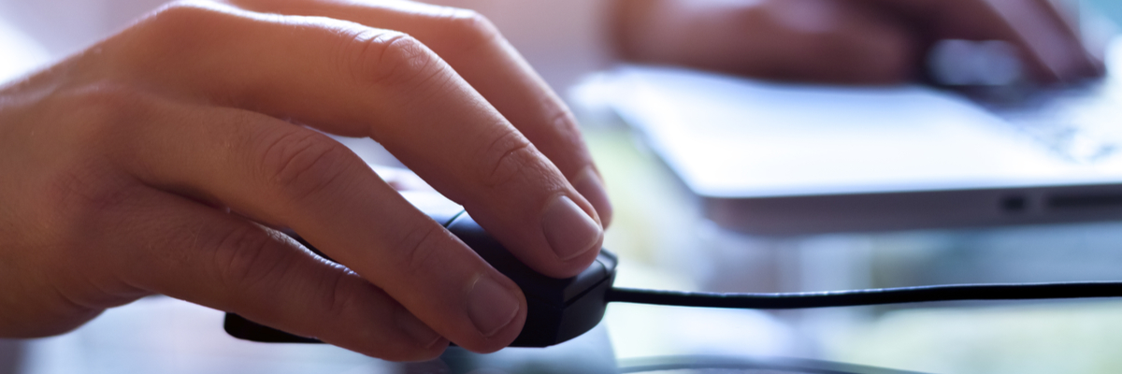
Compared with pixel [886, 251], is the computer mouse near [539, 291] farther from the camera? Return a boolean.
False
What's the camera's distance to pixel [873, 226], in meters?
0.317 m.
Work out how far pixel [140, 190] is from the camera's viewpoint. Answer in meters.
0.232 m.
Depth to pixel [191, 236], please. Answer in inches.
8.9 in.
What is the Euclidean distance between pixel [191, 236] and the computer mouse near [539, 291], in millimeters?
97 mm.
